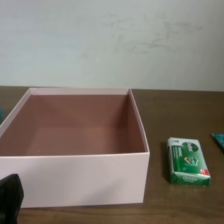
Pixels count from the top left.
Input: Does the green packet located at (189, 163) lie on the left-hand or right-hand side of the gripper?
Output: right
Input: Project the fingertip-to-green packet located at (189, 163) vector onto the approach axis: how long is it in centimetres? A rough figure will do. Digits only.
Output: 18
